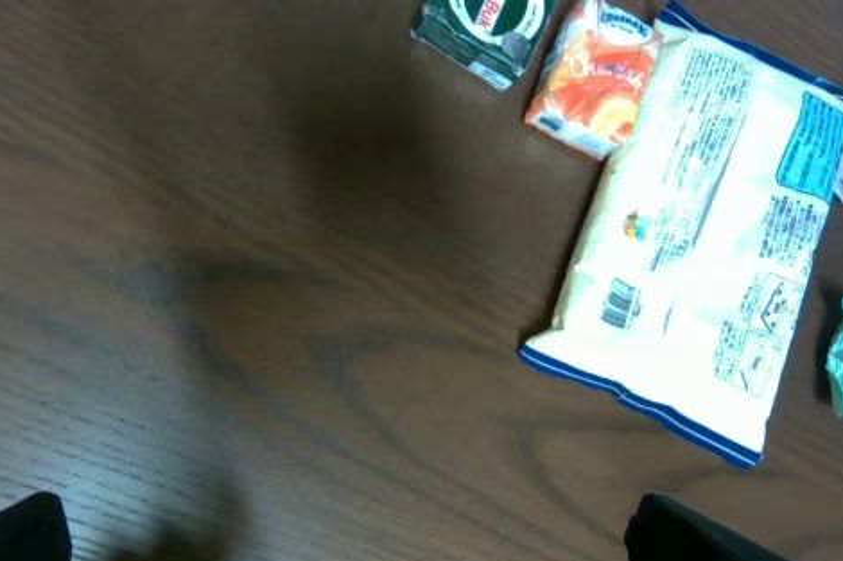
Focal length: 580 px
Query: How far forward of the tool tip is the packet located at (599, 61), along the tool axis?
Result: About 260 mm along the axis.
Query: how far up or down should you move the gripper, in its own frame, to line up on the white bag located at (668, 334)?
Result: The TCP, moving up or down in the gripper's frame to center on the white bag located at (668, 334), needs to go 61 mm down.
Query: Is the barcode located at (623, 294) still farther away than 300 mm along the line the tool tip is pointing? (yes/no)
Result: No.
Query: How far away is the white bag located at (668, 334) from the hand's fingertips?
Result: Roughly 260 mm.
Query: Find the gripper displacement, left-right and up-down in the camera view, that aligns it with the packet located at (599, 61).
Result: Go 134 mm to the right and 63 mm up.
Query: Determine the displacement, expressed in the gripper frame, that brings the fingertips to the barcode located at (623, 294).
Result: In the tool frame, the offset from the fingertips to the barcode located at (623, 294) is 143 mm to the right, 45 mm down and 202 mm forward.
